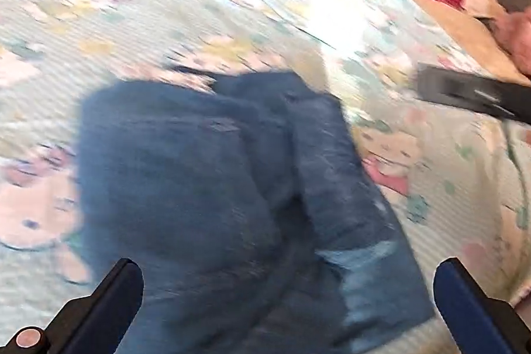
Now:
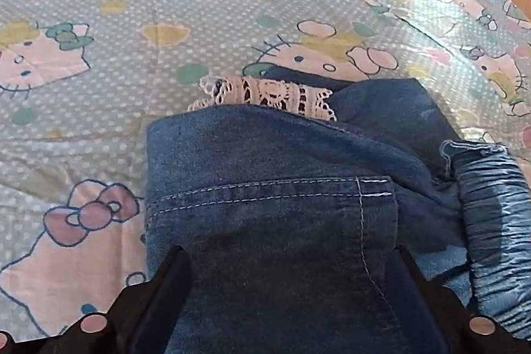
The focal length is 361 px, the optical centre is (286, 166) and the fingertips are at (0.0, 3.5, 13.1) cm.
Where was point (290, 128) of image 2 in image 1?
[169, 95]
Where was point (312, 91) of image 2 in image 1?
[199, 79]
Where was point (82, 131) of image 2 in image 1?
[35, 115]
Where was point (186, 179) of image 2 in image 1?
[100, 131]
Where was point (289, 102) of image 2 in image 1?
[177, 83]
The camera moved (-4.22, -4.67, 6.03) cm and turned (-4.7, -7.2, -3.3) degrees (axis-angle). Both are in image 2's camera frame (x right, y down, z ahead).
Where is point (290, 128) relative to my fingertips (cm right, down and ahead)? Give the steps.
In image 1: (169, 95)
Lens distortion: too large to triangulate
Estimated depth ≈ 14.7 cm
Right of the camera = (x - centre x) × depth / focal length = (290 - 286) × 14.7 / 361 = 0.2 cm
Down from the camera = (y - centre y) × depth / focal length = (128 - 166) × 14.7 / 361 = -1.5 cm
Offset = (right, down, depth) - fingertips = (0.2, -1.5, 14.7) - (0.0, 3.5, 13.1) = (0.2, -5.0, 1.6) cm
If I closed now, would that point be between the fingertips? no
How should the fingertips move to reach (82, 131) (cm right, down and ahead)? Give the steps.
In image 1: (35, 115)
Lens distortion: too large to triangulate
Estimated depth ≈ 17.2 cm
Right of the camera ≈ -11.0 cm
Down from the camera ≈ -1.8 cm
Offset = (right, down, depth) - fingertips = (-11.0, -1.8, 17.2) - (0.0, 3.5, 13.1) = (-11.0, -5.3, 4.1) cm
If I closed now, would that point be between the fingertips? no
